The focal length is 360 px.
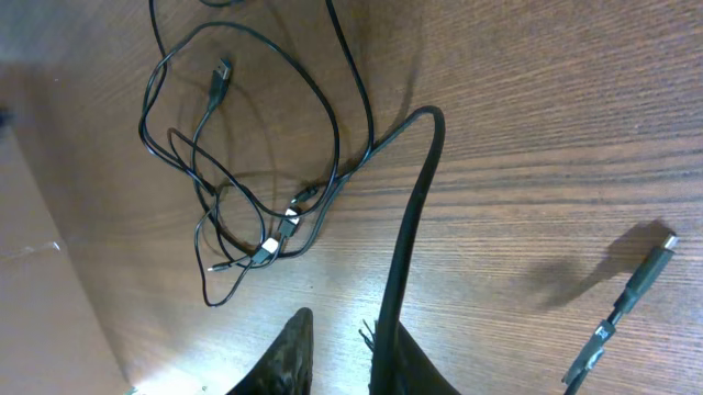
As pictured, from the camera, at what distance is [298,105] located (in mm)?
269

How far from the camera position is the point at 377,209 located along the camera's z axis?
25.4cm

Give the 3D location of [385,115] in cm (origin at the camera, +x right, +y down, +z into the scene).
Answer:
(2.3, -5.2, 22.8)

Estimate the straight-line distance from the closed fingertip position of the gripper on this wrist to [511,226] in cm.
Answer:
14.2

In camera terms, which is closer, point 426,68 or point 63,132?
point 426,68

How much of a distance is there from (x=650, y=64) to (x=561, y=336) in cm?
14.7

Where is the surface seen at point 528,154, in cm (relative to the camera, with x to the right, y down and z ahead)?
(9.4, -2.2, 18.5)

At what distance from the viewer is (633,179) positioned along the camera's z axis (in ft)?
0.533

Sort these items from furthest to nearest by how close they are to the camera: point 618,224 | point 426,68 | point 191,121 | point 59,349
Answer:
point 59,349
point 191,121
point 426,68
point 618,224

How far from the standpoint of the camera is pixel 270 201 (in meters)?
0.322

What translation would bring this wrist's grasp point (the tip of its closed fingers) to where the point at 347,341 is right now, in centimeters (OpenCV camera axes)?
(-0.1, 9.6, 22.5)

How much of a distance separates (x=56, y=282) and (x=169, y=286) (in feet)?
1.619

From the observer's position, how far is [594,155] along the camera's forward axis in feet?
0.553

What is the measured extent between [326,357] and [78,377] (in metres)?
0.806

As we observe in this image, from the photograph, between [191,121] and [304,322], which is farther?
[191,121]

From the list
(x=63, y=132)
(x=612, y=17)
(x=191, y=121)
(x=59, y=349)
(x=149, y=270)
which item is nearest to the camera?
(x=612, y=17)

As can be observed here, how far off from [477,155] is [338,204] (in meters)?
0.113

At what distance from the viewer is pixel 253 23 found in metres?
0.271

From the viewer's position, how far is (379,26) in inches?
8.36

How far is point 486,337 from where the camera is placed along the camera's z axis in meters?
0.234

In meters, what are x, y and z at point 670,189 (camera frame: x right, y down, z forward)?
(0.142, -0.003, 0.156)

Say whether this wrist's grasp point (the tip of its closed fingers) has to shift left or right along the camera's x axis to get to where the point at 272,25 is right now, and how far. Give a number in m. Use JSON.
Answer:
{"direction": "left", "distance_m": 0.055}

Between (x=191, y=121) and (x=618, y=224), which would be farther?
(x=191, y=121)

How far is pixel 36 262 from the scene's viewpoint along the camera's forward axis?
0.785m

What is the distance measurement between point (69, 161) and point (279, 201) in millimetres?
535

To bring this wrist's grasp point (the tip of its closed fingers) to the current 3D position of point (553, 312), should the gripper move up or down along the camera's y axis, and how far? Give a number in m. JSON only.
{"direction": "down", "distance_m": 0.032}

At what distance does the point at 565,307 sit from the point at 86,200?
740 mm
